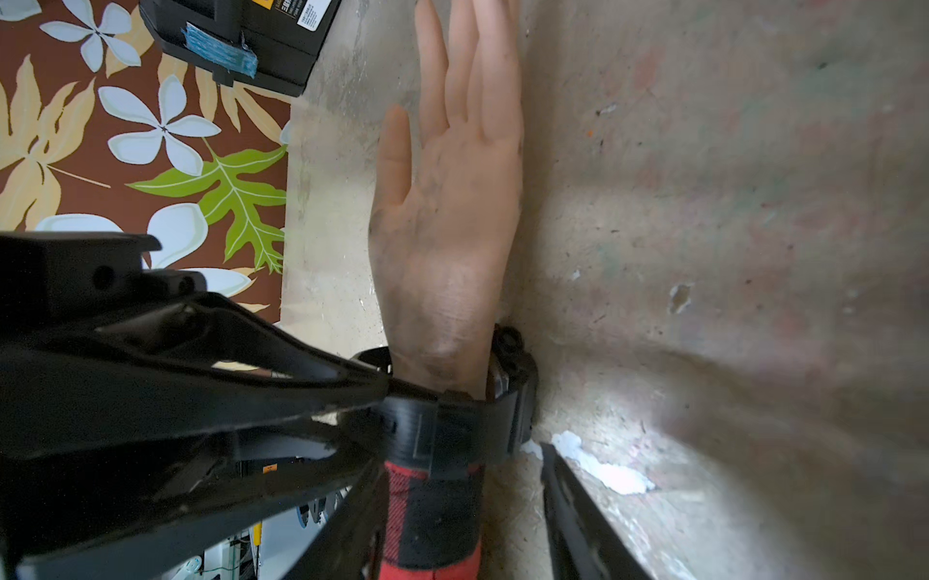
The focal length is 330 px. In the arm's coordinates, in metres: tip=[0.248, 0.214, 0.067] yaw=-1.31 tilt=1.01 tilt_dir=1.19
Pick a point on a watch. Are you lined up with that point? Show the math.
Watch: pixel (513, 396)
Where the gripper would land if it went straight down: (581, 430)
Offset right in the image ≈ -0.011 m
Offset up in the image ≈ 0.014 m
Image right, in the arm's axes = (cos(yaw), sin(yaw)) = (cos(-1.31), sin(-1.31)) = (0.258, -0.966)
Image up, in the arm's axes = (-sin(yaw), cos(yaw)) = (0.966, 0.258)
Move = offset right × image right + offset up × image up = -0.011 × (0.258, -0.966) + 0.014 × (0.966, 0.258) = (0.011, 0.014) m
New position = tip + move = (0.248, 0.214) + (0.011, 0.014) = (0.259, 0.228) m
Length of the move = √(0.011² + 0.014²) = 0.018 m
Lined up (within 0.02 m)? 0.018 < 0.02, so yes
